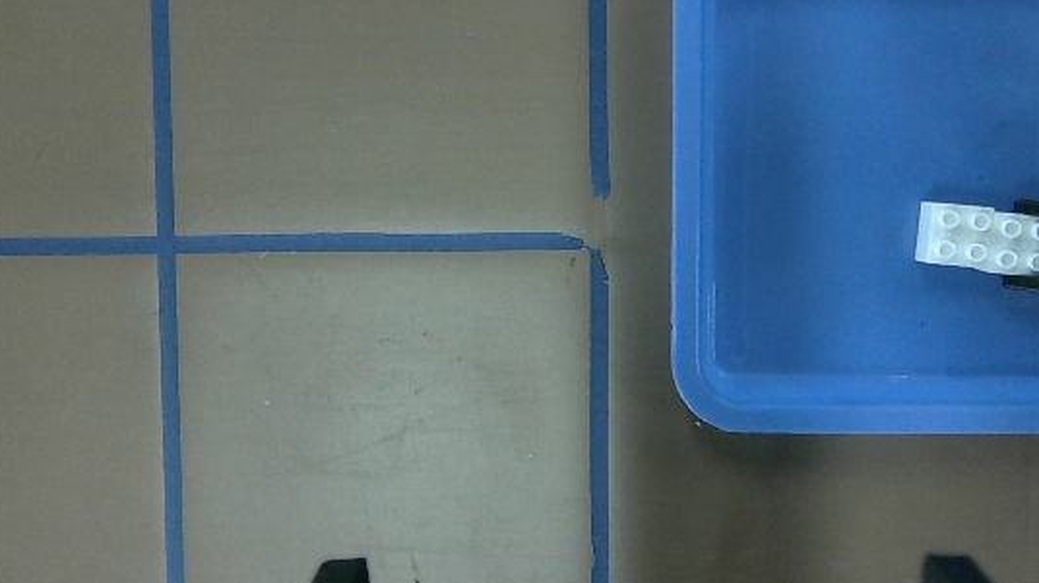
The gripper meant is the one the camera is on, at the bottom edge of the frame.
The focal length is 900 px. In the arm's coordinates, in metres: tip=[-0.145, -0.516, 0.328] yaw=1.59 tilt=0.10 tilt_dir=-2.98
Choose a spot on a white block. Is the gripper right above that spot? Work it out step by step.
White block: at (983, 239)
Going straight down, the gripper lands at: (618, 342)
Error right in the picture: about 0.190 m
Error up in the picture: about 0.053 m
Picture right, in the arm's axes = (cos(yaw), sin(yaw)) = (cos(1.59), sin(1.59)) = (-0.019, 1.000)
Picture up, in the arm's axes = (-sin(yaw), cos(yaw)) = (-1.000, -0.019)
Move = error right * picture right + error up * picture up = 0.190 * (-0.019, 1.000) + 0.053 * (-1.000, -0.019) = (-0.057, 0.189) m
Goal = tip + move = (-0.145, -0.516) + (-0.057, 0.189) = (-0.202, -0.327) m
Length of the move = sqrt((-0.057)^2 + 0.189^2) = 0.197 m
Lined up (within 0.02 m)? 0.197 >= 0.02, so no
